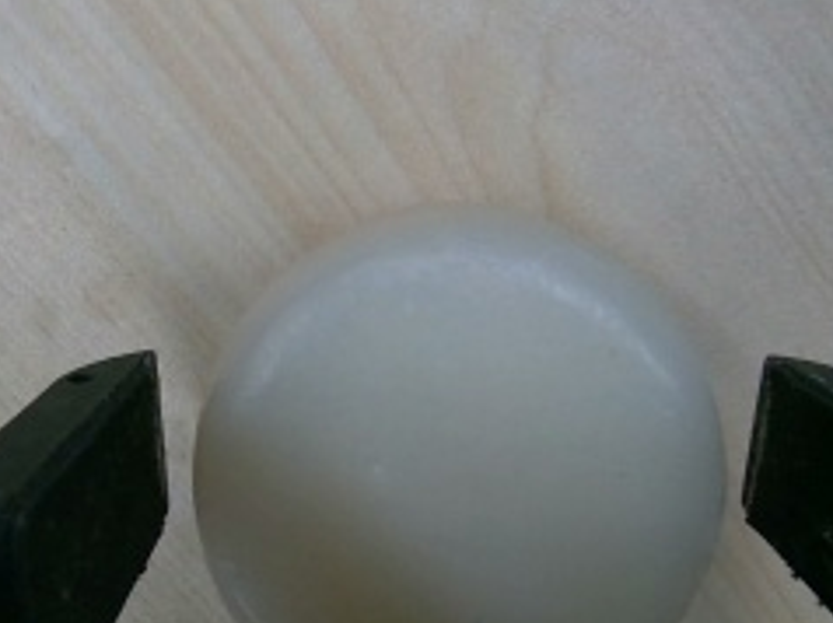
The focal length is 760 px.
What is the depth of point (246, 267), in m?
0.118
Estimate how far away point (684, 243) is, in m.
0.118
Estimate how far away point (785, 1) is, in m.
0.112
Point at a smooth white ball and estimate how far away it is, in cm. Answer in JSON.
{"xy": [456, 463], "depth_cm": 7.8}
